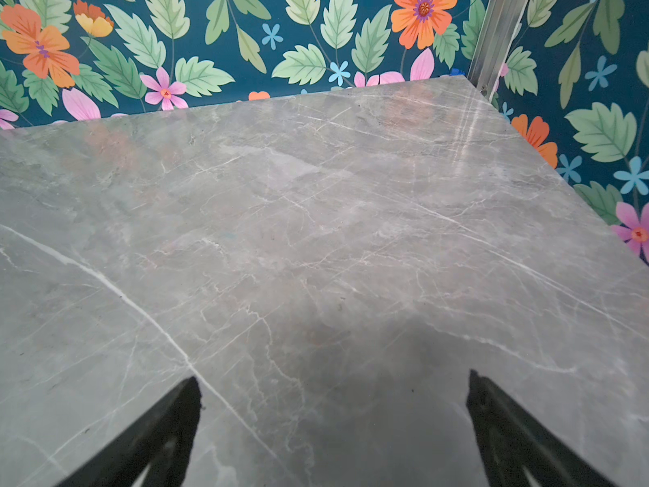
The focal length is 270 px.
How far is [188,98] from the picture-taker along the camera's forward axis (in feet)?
1.337

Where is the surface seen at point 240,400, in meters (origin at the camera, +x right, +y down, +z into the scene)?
(-0.048, 0.084, 0.161)

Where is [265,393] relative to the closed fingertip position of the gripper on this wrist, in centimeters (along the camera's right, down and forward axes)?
(-3.6, 3.4, 6.6)

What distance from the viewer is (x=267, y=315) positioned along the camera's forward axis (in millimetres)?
191

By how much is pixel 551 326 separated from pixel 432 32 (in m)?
0.387

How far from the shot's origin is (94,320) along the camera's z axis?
200 mm

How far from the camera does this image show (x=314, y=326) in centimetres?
18.3

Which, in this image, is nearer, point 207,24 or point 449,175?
point 449,175

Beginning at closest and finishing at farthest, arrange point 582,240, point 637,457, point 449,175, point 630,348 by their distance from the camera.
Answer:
1. point 637,457
2. point 630,348
3. point 582,240
4. point 449,175

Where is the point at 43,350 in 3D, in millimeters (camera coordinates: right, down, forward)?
(-186, 66, 191)

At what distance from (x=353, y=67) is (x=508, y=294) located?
0.359m

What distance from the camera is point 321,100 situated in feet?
1.204

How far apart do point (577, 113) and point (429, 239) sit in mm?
245

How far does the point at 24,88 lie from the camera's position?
38.2 centimetres

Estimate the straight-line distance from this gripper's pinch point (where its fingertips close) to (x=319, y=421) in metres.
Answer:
0.071

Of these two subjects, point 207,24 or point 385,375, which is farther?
point 207,24

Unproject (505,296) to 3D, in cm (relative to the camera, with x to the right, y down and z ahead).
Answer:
(12.3, 3.3, 18.3)

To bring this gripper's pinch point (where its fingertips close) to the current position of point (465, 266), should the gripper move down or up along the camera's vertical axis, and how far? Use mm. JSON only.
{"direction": "up", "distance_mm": 32}

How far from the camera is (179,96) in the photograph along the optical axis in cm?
40.4

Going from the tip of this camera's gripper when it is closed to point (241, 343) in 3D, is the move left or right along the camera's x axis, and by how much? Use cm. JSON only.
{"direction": "left", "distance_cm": 5.6}

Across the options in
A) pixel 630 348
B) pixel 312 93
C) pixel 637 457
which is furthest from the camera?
pixel 312 93

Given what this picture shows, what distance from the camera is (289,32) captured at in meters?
0.359

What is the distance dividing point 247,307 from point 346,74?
14.14 inches

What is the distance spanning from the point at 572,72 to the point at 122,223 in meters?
0.485

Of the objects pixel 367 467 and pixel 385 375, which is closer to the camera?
pixel 367 467

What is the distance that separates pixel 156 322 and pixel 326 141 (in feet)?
0.756

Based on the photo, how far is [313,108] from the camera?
1.163 feet
